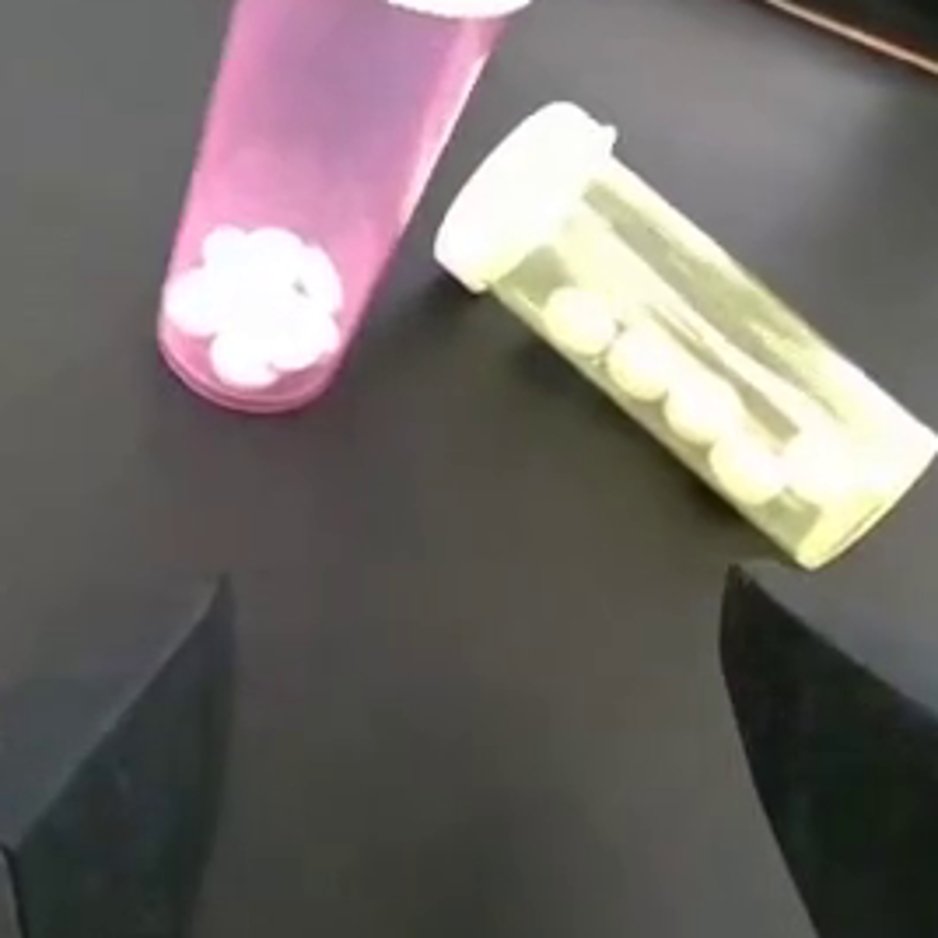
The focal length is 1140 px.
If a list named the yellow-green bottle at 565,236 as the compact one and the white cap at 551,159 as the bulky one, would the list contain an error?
yes

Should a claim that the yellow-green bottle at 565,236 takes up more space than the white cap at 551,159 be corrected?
no

